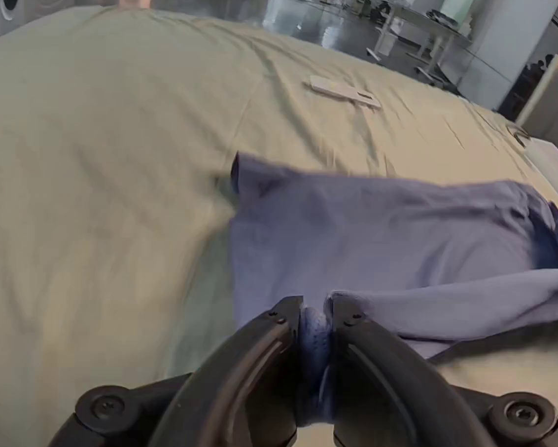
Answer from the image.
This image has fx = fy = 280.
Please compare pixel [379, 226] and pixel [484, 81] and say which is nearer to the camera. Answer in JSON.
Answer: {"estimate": "pixel [379, 226]"}
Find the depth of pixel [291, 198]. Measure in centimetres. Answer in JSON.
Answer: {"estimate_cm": 26.6}
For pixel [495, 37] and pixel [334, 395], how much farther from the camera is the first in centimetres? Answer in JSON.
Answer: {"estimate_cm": 189.5}
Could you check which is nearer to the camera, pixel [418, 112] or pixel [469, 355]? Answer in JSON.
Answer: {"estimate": "pixel [469, 355]"}
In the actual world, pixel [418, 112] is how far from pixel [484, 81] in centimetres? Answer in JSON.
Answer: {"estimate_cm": 284.0}
